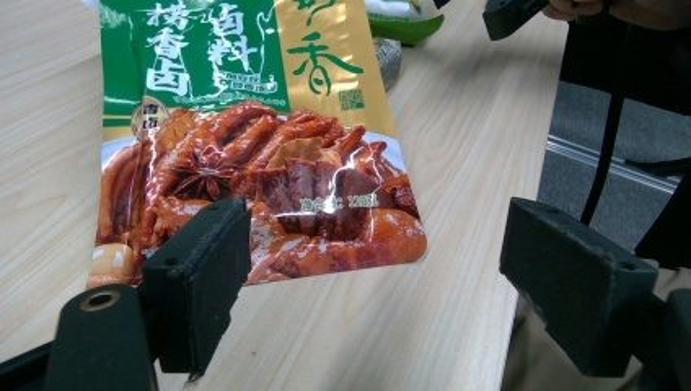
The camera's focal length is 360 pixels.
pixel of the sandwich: sandwich not visible
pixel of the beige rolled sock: no beige rolled sock in this image
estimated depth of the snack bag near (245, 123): 194 mm
